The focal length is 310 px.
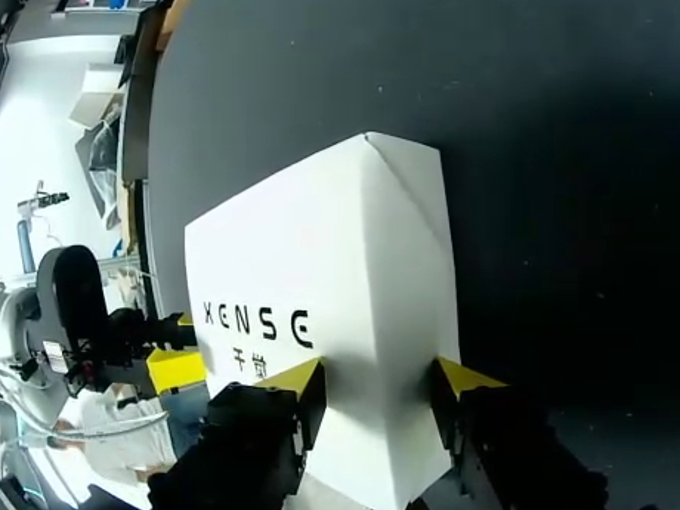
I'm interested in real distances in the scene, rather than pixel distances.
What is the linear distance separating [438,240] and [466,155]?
3.4cm

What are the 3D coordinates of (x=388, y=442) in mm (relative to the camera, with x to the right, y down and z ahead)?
(15, 64, 91)

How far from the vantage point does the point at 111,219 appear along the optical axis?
91.18 inches

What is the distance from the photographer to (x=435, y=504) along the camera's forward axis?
0.137m

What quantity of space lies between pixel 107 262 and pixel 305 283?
1.526 meters

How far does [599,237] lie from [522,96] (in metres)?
0.055

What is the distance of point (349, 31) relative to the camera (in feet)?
0.448

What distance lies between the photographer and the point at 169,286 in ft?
1.755

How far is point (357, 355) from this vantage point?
96 mm

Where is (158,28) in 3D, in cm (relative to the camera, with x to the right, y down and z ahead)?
(-126.7, -146.2, 139.4)

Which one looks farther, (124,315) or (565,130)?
(124,315)

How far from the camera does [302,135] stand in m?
0.175

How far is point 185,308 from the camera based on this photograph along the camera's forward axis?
0.449 m

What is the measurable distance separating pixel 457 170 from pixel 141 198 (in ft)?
4.587

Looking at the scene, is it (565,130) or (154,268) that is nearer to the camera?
(565,130)

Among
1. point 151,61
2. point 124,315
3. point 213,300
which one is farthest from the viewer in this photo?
point 151,61

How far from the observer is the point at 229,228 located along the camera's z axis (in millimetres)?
150

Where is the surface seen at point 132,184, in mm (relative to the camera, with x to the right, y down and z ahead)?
(-941, -301, 1143)

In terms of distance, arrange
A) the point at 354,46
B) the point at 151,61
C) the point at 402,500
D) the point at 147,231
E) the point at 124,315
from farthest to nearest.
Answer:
the point at 151,61 > the point at 147,231 > the point at 124,315 > the point at 354,46 > the point at 402,500

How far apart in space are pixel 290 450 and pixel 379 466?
0.150 feet

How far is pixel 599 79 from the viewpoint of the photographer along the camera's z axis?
61mm

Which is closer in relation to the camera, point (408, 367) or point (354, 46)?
point (408, 367)

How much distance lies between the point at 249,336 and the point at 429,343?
87 millimetres
